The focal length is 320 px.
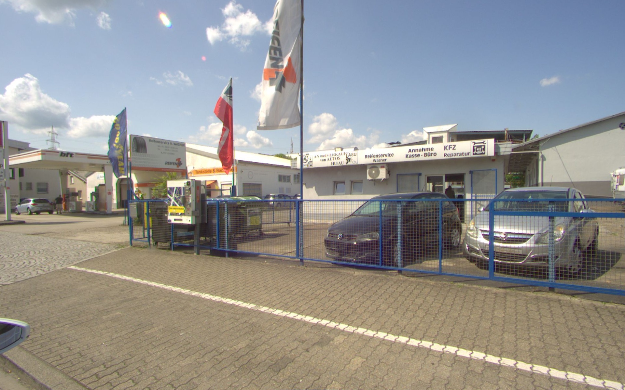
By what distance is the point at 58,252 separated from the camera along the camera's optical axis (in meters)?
8.54

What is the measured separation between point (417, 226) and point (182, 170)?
8643mm

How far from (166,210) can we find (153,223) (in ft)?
2.22

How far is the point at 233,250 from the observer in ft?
25.2

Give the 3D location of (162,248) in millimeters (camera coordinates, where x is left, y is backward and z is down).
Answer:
(4417, -9420, 1351)

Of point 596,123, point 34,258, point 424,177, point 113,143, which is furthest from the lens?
point 596,123

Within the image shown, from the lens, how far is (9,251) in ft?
28.7

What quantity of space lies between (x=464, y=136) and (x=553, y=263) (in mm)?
80142

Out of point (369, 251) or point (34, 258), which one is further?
point (34, 258)

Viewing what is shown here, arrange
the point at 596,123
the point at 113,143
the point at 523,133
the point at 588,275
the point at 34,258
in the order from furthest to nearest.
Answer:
1. the point at 523,133
2. the point at 596,123
3. the point at 113,143
4. the point at 34,258
5. the point at 588,275

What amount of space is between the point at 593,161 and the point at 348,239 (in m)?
30.1

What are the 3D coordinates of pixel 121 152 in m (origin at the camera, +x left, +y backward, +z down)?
(10.42, -17.40, -2.52)

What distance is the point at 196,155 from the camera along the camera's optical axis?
3305 cm

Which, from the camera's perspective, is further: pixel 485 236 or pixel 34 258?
pixel 34 258

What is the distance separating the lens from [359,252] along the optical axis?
20.1 feet

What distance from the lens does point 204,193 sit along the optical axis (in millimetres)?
7914

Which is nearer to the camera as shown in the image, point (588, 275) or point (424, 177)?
point (588, 275)

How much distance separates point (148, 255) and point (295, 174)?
30978 mm

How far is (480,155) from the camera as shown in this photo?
1229 cm

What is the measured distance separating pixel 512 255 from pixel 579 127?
93.3 ft

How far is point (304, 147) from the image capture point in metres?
6.35

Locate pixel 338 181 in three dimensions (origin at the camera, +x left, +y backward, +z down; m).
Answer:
(-1.33, -16.59, -0.96)

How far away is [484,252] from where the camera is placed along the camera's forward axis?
15.6 ft
